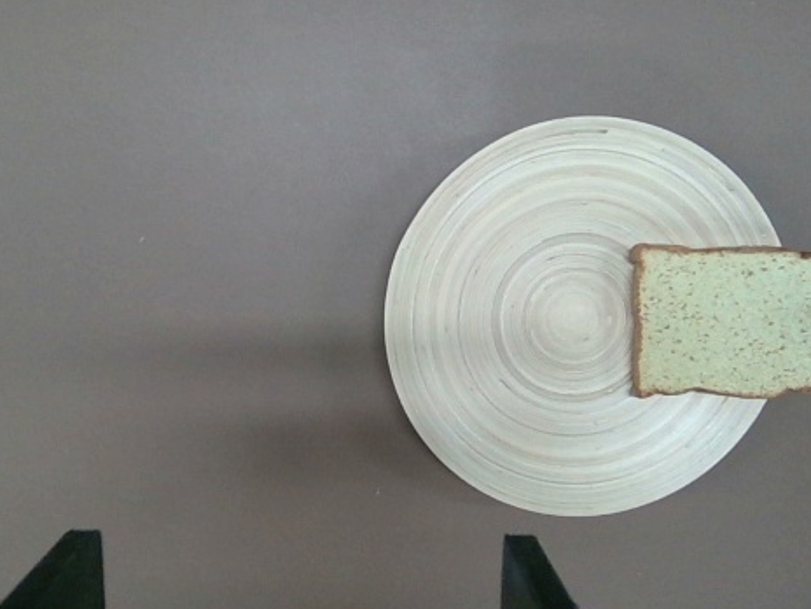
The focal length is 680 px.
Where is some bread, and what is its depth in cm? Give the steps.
Pixel: (740, 322)
Opposite edges: (741, 396), (743, 247)
Apparent size = √((743 − 741)² + (396 − 247)²) = 149 px
True size ≈ 10.8 cm
Depth = focal length × true size / apparent size = 680 × 10.8 / 149 = 49.3 cm
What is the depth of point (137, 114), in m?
0.523
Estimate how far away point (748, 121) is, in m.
0.515
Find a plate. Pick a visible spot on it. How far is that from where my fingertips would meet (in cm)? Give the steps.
Where the fingertips would meet: at (305, 547), depth ≈ 16.4 cm
Plate: at (507, 300), depth ≈ 52.6 cm
Ahead = object depth − fingertip depth = 52.6 − 16.4 = 36.2 cm
Right of the fingertips ≈ 13.4 cm
Down from the fingertips ≈ -5.5 cm
Total distance = √(ahead² + right² + down²) = √(36.2² + 13.4² + (-5.5)²) = 39.0 cm
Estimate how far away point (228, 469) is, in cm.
55.8
